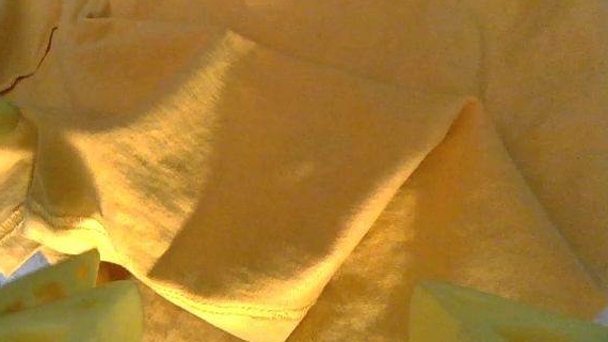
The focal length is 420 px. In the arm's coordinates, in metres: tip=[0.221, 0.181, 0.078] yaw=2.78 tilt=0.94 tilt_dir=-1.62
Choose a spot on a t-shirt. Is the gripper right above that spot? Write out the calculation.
T-shirt: at (303, 100)
Where the gripper would land: (346, 313)
Offset right in the picture ≈ -0.011 m
Offset up in the picture ≈ 0.086 m
Picture right, in the arm's axes = (cos(yaw), sin(yaw)) = (cos(2.78), sin(2.78)) = (-0.935, 0.354)
Picture up, in the arm's axes = (-sin(yaw), cos(yaw)) = (-0.354, -0.935)
Move = offset right × picture right + offset up × picture up = -0.011 × (-0.935, 0.354) + 0.086 × (-0.354, -0.935) = (-0.020, -0.084) m
New position = tip + move = (0.221, 0.181) + (-0.020, -0.084) = (0.201, 0.097) m
Distance to move = √((-0.020)² + (-0.084)²) = 0.086 m
Lined up (within 0.02 m)? 0.086 ≥ 0.02, so no
